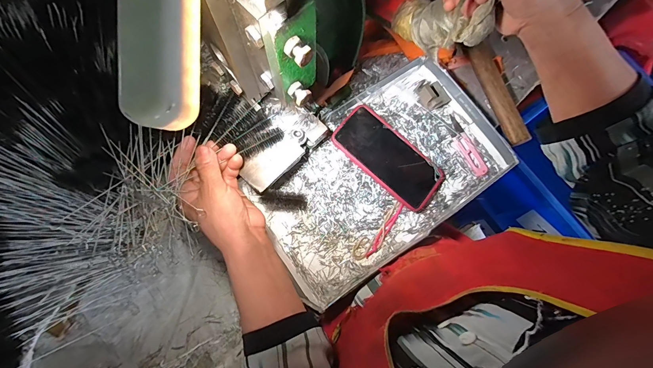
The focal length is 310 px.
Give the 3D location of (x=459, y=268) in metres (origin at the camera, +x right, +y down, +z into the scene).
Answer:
(0.131, 0.083, 0.301)

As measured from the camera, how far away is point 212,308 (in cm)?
40.3

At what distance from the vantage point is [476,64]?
0.48 meters

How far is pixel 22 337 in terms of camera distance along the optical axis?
37.0 cm

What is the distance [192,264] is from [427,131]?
388 millimetres

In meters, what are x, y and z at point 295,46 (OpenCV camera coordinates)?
(-0.021, -0.095, 0.213)

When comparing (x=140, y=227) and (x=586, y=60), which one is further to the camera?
(x=140, y=227)

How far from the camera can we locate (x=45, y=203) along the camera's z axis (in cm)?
35.3

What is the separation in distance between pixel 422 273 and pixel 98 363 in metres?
0.41

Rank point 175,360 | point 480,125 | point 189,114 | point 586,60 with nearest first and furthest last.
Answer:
point 189,114 → point 586,60 → point 175,360 → point 480,125

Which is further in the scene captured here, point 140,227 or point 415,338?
point 140,227

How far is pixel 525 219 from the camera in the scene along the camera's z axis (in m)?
0.82

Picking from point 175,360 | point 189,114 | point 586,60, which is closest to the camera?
point 189,114

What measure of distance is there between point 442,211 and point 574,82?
0.22 m

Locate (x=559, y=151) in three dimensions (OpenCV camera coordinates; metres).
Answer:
(0.261, -0.037, 0.342)

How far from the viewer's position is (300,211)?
426 millimetres

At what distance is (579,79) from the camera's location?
0.920 feet

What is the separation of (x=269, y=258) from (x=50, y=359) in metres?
0.32

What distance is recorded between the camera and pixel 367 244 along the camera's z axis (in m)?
0.42

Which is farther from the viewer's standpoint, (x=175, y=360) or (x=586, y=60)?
(x=175, y=360)

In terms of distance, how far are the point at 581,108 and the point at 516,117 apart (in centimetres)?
16.2

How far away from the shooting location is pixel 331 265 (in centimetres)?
41.6

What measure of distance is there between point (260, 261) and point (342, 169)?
7.08 inches
